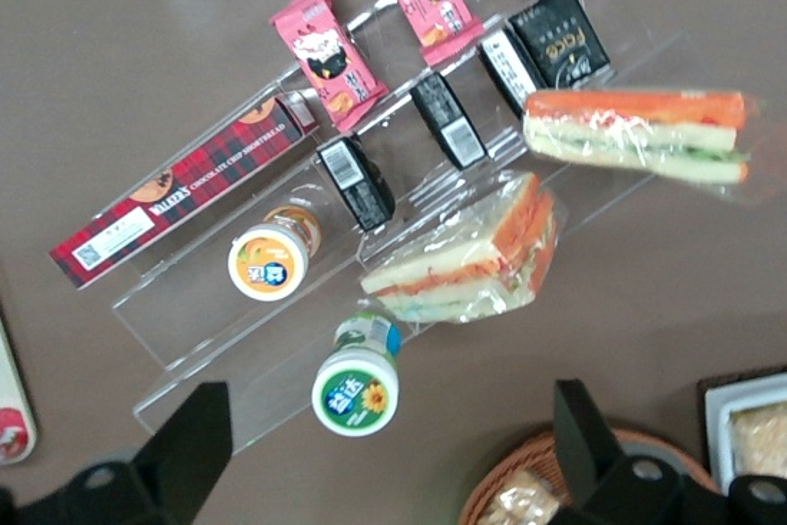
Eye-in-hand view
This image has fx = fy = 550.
how far from the wedge sandwich at x=462, y=251 are the gripper tips right now
[centimetres] No need to be exact. Leave out the unit. -> 17
How far must the arm move sideways so the gripper is aligned with the green-lidded jar at x=356, y=385? [centimetres] No need to be exact. Leave out the unit. Count right as positive. -> -4
how far ahead of the gripper tips is the green-lidded jar at x=356, y=385 along its axis
[centimetres] No need to be exact. Leave out the unit. -> 19
